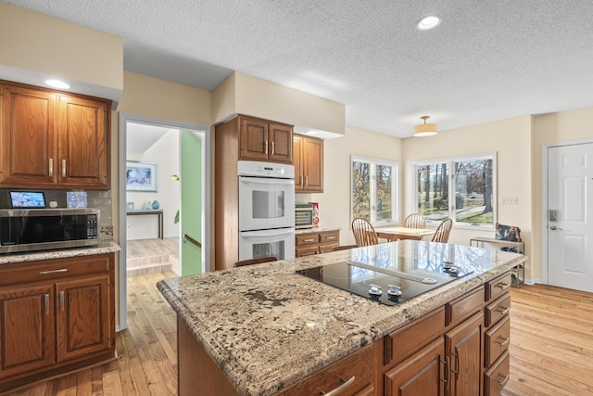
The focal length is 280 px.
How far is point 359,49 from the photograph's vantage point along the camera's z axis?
2443mm

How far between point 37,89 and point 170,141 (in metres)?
6.23

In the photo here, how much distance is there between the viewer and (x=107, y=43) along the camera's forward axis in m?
2.22

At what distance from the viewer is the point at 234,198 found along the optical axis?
299cm

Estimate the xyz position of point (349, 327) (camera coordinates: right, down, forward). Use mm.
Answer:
(165, 402, 879)

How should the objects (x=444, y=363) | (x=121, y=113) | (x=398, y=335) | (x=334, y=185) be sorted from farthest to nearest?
(x=334, y=185) → (x=121, y=113) → (x=444, y=363) → (x=398, y=335)

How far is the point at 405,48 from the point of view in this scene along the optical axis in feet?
7.97

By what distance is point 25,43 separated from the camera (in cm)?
194

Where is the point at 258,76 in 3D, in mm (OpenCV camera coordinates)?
(-395, -1277, 2984)

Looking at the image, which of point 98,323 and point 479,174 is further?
point 479,174

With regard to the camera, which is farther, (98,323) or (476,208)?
(476,208)

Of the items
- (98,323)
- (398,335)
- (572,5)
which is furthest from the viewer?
(98,323)

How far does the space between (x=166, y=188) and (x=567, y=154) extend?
8.58 metres

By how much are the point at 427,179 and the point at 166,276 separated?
5.31 meters

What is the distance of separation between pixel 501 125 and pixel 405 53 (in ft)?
10.6

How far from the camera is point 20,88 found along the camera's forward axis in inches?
83.0

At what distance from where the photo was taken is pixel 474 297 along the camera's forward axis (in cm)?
150

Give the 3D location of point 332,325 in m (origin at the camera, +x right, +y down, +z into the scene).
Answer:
(0.11, 0.40, 0.89)

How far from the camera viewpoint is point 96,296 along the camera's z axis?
2.24m

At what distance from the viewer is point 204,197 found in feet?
11.1

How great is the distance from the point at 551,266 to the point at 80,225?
6013 millimetres

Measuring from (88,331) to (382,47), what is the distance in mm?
3308

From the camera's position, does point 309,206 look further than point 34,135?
Yes
